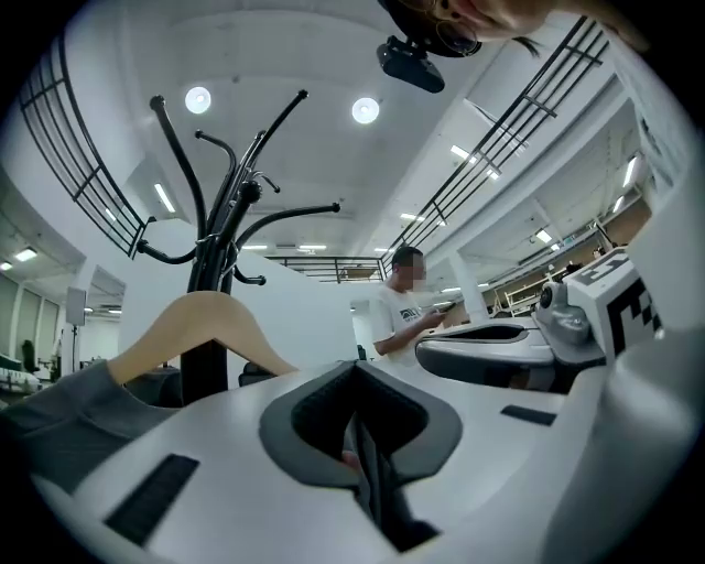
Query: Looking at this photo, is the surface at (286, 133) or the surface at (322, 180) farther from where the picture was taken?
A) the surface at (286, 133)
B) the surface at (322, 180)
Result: B
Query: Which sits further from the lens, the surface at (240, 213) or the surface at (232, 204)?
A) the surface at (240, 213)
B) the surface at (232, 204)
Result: B
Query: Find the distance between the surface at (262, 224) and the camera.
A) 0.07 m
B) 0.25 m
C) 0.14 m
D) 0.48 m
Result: B
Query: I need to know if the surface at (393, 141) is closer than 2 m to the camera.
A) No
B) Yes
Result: A
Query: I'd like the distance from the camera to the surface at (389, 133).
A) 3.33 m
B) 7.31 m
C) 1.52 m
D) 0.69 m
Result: A
